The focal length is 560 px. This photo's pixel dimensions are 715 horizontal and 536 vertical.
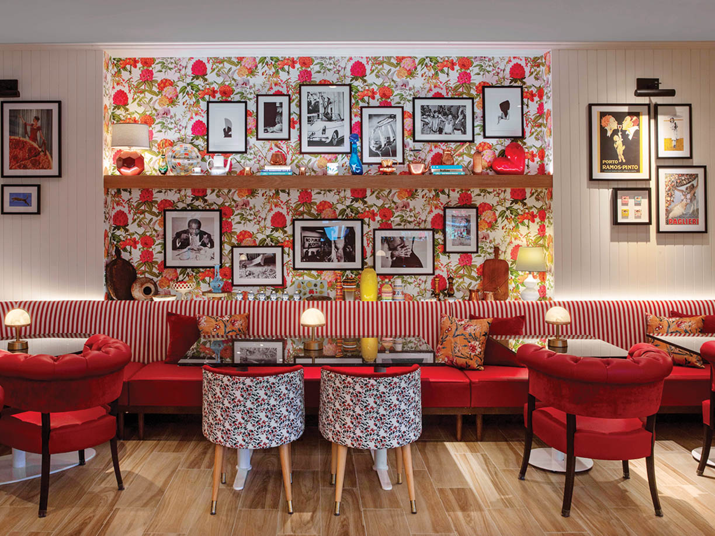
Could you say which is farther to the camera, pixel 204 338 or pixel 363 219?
pixel 363 219

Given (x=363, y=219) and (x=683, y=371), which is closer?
(x=683, y=371)

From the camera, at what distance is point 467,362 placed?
4.77 metres

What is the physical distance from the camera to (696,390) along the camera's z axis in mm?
4661

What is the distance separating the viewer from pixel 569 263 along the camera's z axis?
552 cm

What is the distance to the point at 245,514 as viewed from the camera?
3.22m

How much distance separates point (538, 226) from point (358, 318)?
2.09 metres

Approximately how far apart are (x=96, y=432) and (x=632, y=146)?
5217 millimetres

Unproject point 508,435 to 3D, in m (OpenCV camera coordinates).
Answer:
(1.22, 1.36, 4.62)

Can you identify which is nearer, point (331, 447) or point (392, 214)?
point (331, 447)

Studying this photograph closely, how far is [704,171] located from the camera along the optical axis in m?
5.55

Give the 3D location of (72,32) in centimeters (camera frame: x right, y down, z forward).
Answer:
(-251, -208, 482)

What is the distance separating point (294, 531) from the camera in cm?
304

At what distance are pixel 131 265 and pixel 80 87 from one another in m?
1.77

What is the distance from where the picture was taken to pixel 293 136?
5.68 m

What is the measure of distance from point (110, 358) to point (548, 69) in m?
4.79

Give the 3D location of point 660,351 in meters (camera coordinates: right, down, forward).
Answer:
(1.73, 0.48, 3.31)

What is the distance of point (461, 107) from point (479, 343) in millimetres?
2436

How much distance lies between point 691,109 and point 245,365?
193 inches

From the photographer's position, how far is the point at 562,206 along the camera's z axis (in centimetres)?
551

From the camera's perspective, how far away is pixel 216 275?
5642mm
